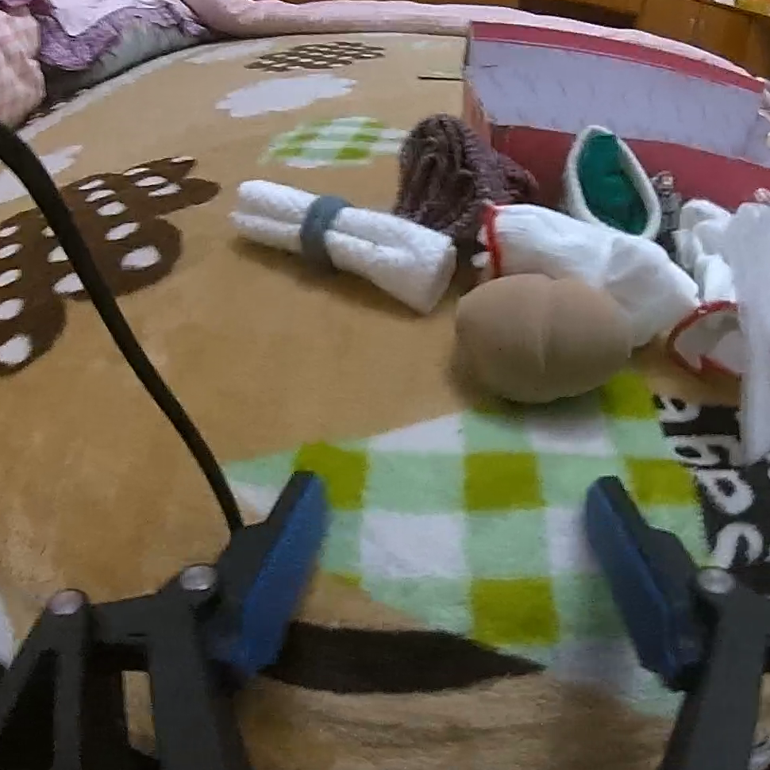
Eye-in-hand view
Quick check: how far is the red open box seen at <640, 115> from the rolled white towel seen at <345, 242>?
30.9 centimeters

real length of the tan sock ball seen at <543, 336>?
5.5 centimeters

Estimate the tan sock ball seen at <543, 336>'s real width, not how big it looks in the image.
3.8 centimeters

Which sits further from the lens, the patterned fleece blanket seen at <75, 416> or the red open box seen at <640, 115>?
the red open box

